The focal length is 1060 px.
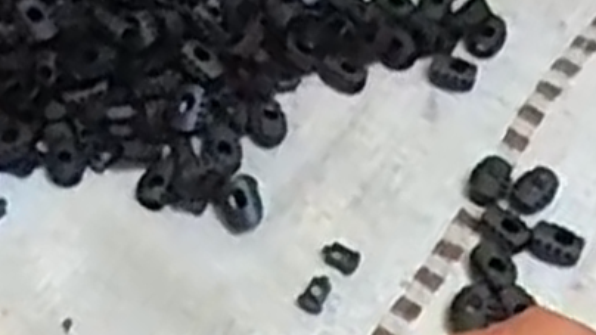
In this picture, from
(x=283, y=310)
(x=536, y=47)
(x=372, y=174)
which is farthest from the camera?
(x=536, y=47)

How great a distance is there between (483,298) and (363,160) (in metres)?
0.085

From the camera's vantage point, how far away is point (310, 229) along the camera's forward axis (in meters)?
0.449

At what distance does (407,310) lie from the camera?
0.432m

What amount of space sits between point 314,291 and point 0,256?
0.433 feet

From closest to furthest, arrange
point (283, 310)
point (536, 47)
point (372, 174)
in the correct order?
point (283, 310), point (372, 174), point (536, 47)

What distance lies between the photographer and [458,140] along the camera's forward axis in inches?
18.87

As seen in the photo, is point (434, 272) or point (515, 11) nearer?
point (434, 272)

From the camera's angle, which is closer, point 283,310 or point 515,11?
point 283,310

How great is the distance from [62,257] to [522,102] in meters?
0.219

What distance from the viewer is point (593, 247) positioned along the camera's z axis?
0.444 metres

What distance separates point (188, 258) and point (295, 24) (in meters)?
0.129

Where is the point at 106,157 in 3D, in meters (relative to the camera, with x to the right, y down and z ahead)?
(-0.084, -0.005, 0.466)

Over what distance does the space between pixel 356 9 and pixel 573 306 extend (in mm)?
177

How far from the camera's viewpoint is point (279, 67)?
492mm

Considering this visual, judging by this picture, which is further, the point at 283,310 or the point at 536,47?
the point at 536,47

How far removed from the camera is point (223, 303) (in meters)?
0.426

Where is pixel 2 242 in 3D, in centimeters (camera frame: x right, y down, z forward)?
(-12.4, 3.2, 44.5)

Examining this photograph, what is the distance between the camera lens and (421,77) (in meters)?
0.499

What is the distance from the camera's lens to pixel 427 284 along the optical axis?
1.440ft

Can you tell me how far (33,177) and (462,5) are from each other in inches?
8.74

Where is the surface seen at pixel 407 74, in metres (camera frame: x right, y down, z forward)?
(0.051, -0.043, 0.501)

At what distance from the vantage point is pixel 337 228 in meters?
0.452
